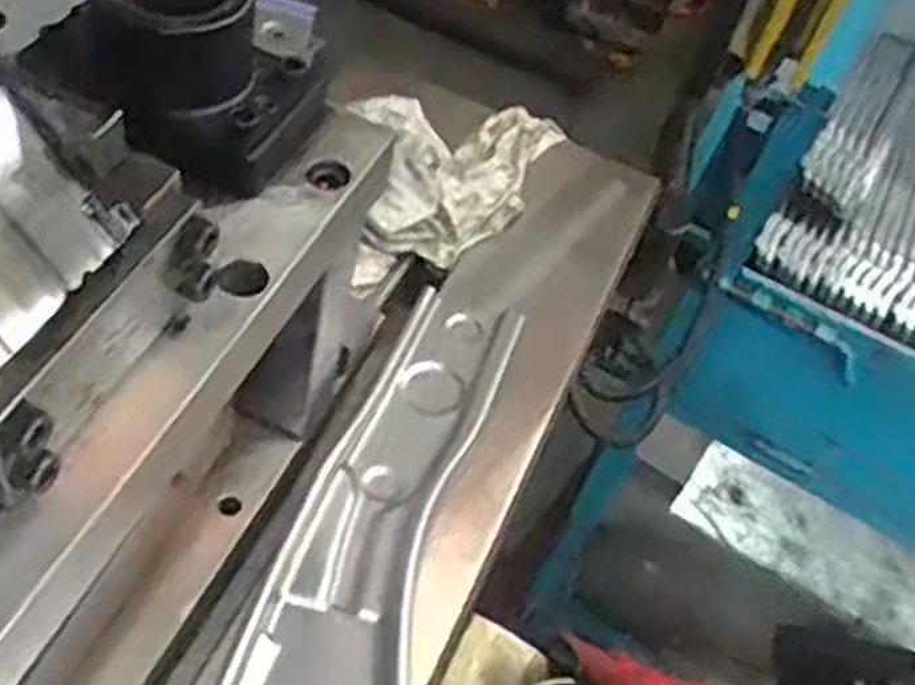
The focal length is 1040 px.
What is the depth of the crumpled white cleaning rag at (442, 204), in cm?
81.5
